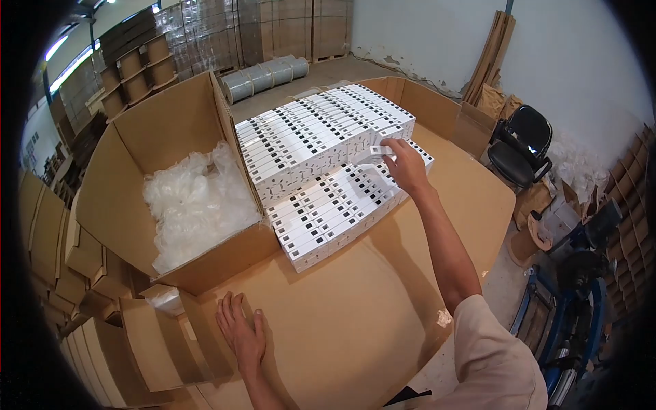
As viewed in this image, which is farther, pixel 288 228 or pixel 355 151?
pixel 355 151

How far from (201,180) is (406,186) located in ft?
1.598

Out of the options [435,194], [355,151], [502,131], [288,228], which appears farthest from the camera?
[502,131]

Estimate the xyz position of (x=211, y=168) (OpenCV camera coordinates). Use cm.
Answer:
(-36.8, -6.5, 51.0)

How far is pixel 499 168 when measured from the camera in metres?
1.376

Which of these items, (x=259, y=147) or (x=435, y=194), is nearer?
(x=435, y=194)

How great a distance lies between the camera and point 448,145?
84.2 cm

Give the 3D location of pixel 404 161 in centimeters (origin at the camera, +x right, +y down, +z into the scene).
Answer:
(12.6, -5.9, 41.2)

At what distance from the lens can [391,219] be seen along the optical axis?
0.579m

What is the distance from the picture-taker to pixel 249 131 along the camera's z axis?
1.673ft

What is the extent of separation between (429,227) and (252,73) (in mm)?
3056

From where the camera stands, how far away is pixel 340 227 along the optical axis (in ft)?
1.503

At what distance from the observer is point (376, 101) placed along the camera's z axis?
0.659 meters

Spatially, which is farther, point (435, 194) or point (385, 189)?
point (385, 189)

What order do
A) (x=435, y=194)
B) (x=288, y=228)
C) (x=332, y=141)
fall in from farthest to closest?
(x=332, y=141), (x=288, y=228), (x=435, y=194)

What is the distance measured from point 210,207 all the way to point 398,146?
45.5 centimetres

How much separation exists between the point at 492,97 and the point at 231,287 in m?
3.096

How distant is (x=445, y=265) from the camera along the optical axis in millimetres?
345

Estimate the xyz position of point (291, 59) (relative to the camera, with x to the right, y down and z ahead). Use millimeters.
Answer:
(-831, -2186, 2909)

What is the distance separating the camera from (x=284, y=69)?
2653 mm

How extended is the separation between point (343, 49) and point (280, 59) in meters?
1.619

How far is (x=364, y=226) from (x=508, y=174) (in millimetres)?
1589

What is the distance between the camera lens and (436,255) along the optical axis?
0.367m
